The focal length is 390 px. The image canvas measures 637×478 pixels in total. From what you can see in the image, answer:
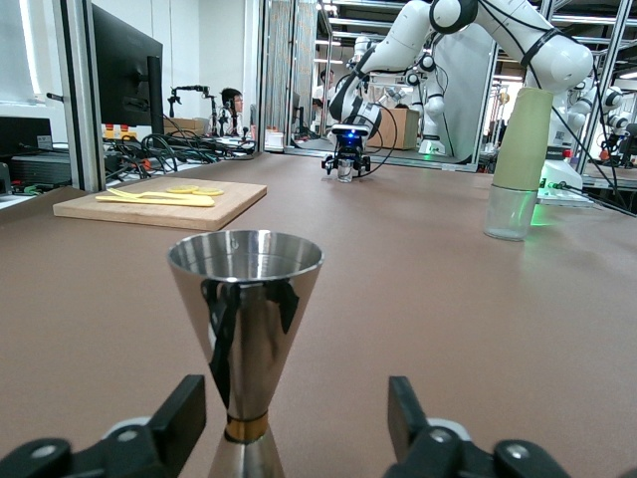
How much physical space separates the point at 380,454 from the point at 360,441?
0.039 ft

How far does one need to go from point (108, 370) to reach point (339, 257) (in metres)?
0.292

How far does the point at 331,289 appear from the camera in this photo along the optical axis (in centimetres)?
38.2

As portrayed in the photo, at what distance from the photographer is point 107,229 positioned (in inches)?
19.97

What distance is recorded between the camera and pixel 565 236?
686mm

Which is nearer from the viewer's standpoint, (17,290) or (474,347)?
(474,347)

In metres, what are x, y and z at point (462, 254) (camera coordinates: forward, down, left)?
(0.533, 0.015, -0.194)

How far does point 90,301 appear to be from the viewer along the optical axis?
0.316 metres

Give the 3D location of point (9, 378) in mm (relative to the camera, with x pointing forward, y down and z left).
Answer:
(220, 78, 180)

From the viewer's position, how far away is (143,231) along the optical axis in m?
0.511

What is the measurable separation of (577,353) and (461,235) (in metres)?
0.345

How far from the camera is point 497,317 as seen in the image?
35.1cm

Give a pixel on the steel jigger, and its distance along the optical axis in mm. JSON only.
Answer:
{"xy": [246, 340], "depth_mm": 108}

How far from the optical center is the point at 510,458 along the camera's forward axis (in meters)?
0.097

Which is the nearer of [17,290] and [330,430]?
[330,430]

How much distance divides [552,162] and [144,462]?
3.935ft

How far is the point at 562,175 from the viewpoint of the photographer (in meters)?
1.044

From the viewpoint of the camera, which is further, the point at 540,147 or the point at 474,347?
the point at 540,147
